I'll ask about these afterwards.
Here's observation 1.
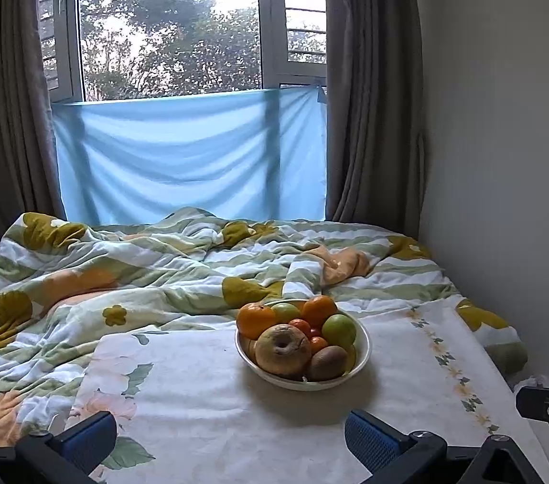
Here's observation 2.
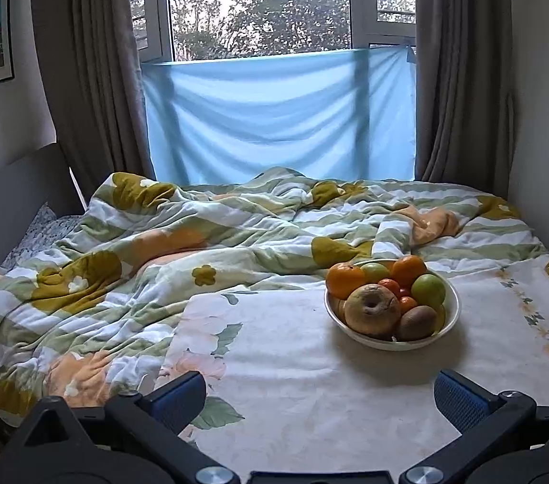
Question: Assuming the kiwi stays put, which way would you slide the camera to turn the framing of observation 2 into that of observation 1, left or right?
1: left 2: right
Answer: 2

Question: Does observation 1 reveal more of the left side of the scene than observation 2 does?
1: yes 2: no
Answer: 2

